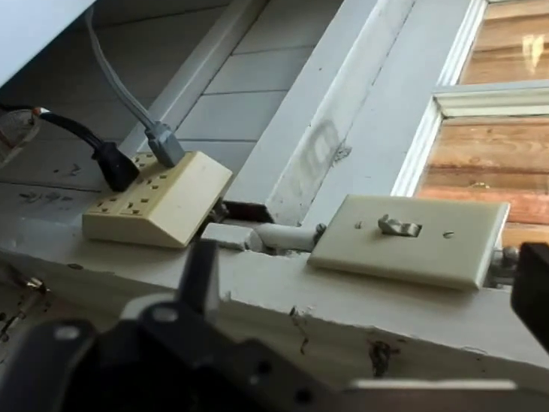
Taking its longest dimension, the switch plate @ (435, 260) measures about 4.3 inches.
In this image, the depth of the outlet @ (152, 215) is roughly 16.5 inches.
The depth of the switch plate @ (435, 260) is 12.5 inches.
